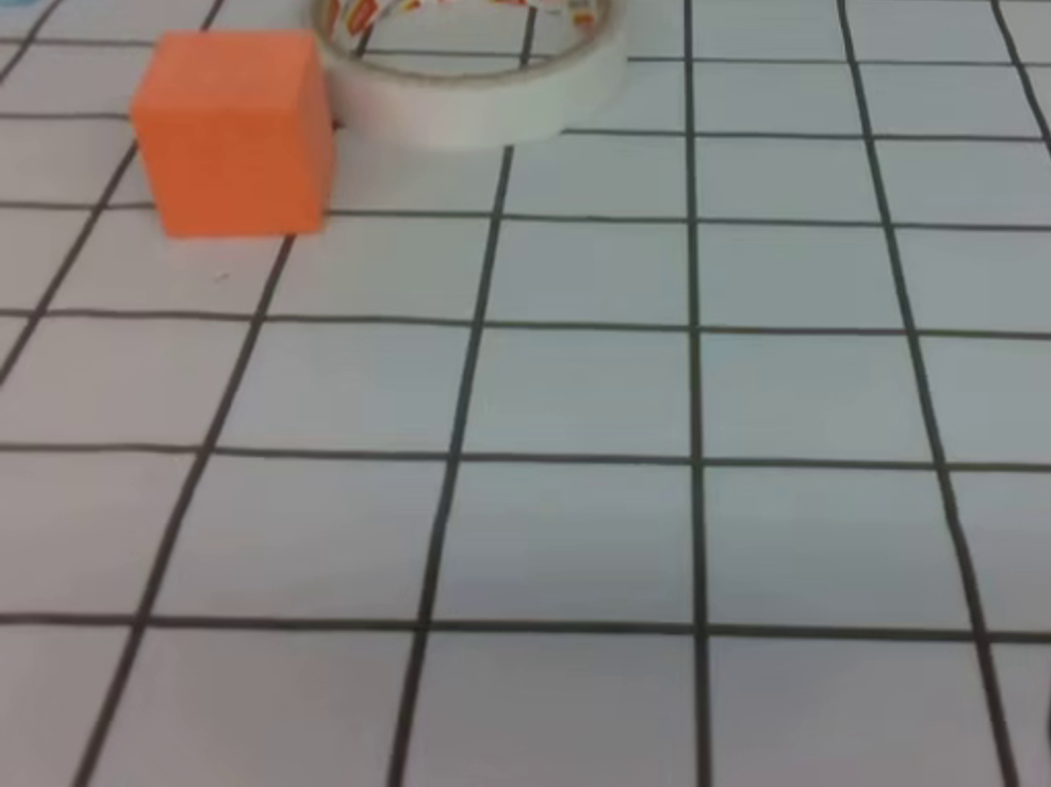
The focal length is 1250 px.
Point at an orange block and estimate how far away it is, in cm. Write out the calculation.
Pixel: (231, 108)
Edges: (232, 31), (232, 235)
Size in the image = 235 − 31 = 204 px
Actual size ≈ 4.9 cm
Depth = focal length × actual size / size in the image = 1250 × 4.9 / 204 = 30.0 cm
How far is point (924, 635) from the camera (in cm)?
22.2
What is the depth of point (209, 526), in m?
0.236
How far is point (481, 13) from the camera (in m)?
0.395
